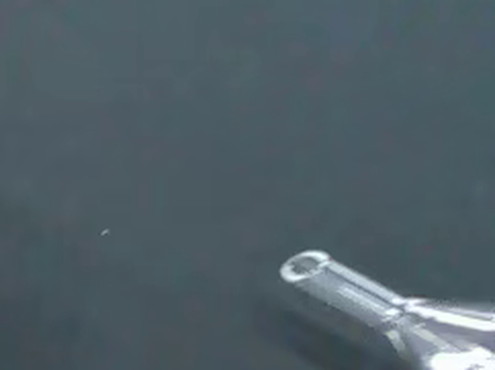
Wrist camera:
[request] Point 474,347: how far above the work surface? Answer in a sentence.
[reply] Its height is 0.015 m.
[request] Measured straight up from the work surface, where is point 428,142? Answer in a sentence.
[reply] It's 0.000 m up.
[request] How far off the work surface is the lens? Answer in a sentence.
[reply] It's 0.299 m up.
